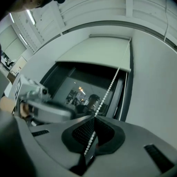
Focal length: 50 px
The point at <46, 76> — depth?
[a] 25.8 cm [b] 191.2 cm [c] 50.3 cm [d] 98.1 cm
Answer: c
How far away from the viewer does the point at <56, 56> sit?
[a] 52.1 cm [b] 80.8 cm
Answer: a
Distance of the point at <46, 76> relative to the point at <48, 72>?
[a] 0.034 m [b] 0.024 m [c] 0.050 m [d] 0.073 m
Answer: c
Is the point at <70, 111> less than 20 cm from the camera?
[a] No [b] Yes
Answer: b
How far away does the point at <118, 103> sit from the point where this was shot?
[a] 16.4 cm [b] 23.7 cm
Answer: b
